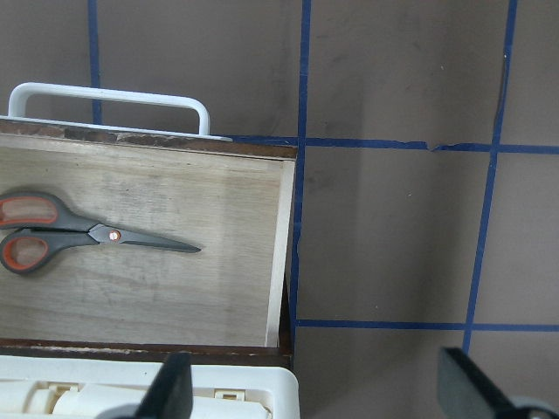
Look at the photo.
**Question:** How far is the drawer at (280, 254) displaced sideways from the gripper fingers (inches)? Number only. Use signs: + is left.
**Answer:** +0.5

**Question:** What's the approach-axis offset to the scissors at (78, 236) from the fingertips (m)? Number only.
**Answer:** 0.211

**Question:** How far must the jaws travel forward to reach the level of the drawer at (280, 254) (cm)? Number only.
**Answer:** 21.2

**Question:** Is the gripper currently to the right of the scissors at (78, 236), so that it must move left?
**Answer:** yes

